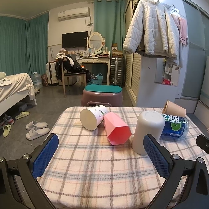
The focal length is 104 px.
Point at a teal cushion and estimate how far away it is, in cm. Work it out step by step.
Pixel: (103, 88)
Edge pixels: (85, 87), (121, 89)
Apparent span = √((121 − 85)² + (89 − 87)²) = 36 px
Physical span ≈ 30.9 cm
Distance from the camera = focal length × physical span ÷ apparent span = 104 × 30.9 ÷ 36 = 89.3 cm
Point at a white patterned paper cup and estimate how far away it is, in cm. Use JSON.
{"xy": [92, 118], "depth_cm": 30.7}
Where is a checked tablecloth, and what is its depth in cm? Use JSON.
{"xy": [96, 160], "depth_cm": 22.6}
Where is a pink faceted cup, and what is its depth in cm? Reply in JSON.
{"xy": [115, 130], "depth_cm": 25.1}
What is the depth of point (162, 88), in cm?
120.4
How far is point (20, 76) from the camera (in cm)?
116.5
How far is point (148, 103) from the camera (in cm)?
132.2
